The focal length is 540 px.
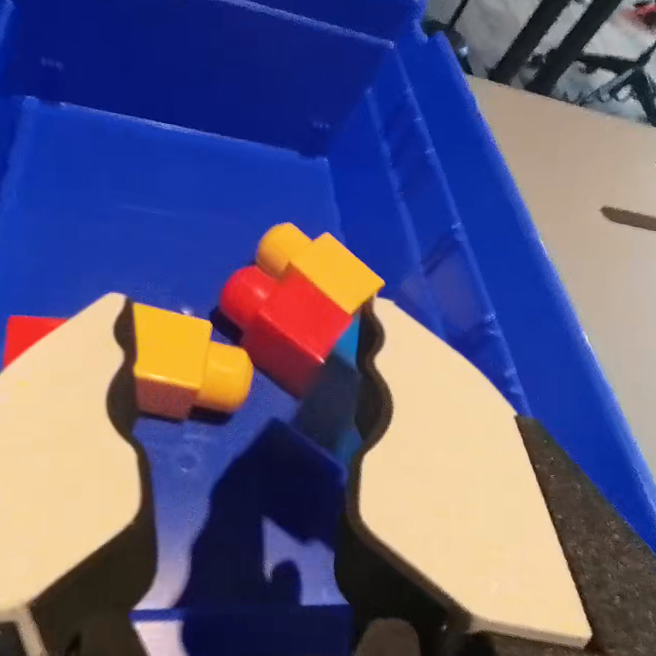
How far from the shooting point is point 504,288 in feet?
0.698

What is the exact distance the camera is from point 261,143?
34.0 centimetres

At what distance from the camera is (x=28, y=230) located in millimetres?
238

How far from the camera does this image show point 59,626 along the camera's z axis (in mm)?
61

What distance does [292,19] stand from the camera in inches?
11.16

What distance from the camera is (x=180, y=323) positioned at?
0.668 feet

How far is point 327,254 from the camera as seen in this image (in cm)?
24.4
